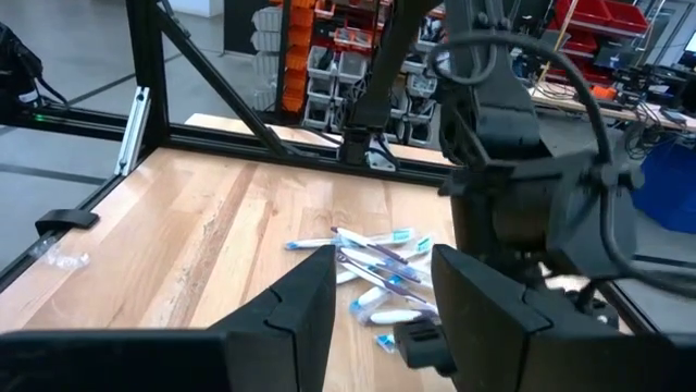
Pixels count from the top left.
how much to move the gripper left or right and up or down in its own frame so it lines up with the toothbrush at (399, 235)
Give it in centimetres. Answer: Right 6.3 centimetres and down 18.4 centimetres.
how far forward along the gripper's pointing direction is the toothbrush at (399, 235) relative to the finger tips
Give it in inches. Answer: 14.9 inches.
